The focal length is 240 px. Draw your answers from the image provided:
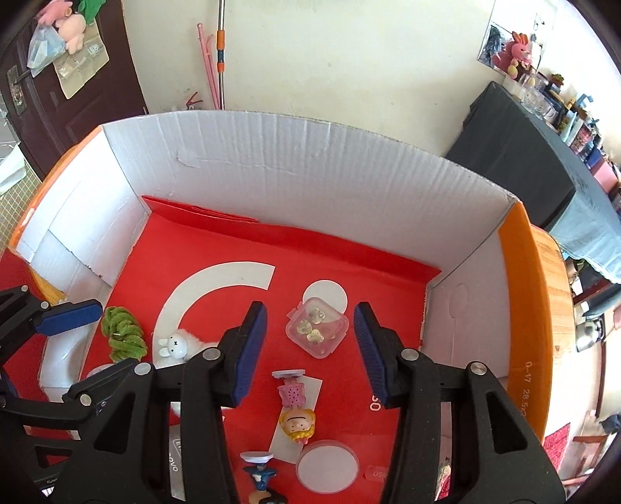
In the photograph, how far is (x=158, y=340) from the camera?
0.153 metres

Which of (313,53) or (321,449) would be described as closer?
(321,449)

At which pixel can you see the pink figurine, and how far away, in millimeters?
(294, 411), 130 millimeters

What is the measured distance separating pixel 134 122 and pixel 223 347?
0.641ft

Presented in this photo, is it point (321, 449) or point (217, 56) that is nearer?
point (321, 449)

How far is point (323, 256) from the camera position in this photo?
0.200 m

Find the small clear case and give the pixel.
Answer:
[316,330]

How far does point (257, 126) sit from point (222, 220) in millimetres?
91

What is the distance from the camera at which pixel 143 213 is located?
213 millimetres

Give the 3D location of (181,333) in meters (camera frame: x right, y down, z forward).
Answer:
(-0.095, 0.064, 0.153)

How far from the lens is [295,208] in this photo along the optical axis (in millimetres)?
180

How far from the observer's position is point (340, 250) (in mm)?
193

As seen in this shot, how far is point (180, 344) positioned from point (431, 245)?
19.9 centimetres

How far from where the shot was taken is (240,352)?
0.076m

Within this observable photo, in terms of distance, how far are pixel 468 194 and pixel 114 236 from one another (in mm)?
293

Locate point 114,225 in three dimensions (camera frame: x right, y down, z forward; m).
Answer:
(-0.186, -0.021, 0.174)

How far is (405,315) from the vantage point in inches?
6.98

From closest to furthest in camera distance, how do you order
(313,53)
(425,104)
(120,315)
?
(120,315) → (313,53) → (425,104)

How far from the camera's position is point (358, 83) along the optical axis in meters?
0.873
